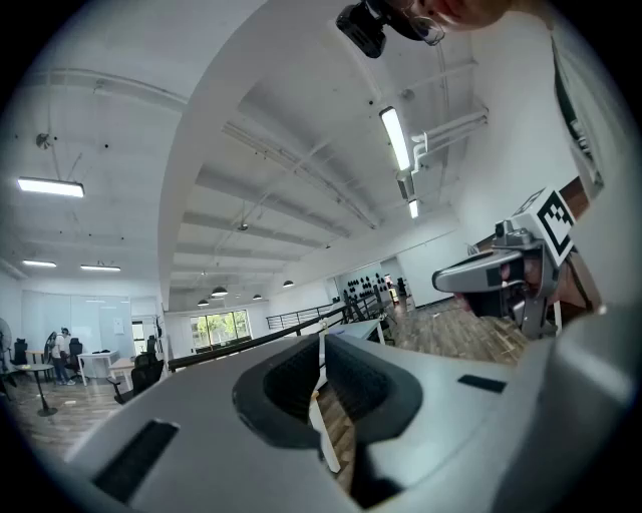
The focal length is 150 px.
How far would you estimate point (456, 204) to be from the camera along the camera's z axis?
4120mm

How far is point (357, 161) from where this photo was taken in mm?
2733

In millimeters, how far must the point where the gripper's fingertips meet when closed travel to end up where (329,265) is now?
6673

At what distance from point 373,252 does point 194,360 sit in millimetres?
6129

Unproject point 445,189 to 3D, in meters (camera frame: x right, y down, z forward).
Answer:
(3.871, -2.132, 3.679)

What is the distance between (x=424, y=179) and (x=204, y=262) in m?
7.486

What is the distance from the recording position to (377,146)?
2391 millimetres

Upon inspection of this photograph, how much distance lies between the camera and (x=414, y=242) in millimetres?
5217

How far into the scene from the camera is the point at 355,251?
634.5cm

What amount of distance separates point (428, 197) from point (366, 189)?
2.208m

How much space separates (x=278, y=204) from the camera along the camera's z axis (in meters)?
3.589

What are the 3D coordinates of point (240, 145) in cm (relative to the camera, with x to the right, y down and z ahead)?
(-128.4, -179.6, 191.2)

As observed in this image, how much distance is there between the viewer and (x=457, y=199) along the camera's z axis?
3.944m

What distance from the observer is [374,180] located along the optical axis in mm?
3398

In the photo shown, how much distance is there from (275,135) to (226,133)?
0.665 metres

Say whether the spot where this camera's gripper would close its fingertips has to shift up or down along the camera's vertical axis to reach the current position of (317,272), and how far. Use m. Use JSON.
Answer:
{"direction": "down", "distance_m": 0.575}

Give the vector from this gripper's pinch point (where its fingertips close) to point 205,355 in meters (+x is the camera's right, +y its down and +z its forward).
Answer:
(-1.106, 0.869, 0.970)

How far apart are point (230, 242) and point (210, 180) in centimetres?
294.2

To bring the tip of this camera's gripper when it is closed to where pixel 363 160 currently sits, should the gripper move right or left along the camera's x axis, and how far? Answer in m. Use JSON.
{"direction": "right", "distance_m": 0.861}

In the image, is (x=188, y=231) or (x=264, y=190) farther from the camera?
(x=188, y=231)

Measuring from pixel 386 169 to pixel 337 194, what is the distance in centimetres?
130.1

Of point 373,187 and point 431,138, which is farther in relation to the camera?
point 373,187

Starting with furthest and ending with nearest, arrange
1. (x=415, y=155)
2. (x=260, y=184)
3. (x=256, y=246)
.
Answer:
(x=256, y=246) > (x=260, y=184) > (x=415, y=155)

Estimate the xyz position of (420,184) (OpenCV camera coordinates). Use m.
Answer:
(2.054, -1.519, 2.612)

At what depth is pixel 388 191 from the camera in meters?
3.944

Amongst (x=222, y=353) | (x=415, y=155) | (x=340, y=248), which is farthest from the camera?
(x=340, y=248)

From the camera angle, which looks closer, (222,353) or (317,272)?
(222,353)
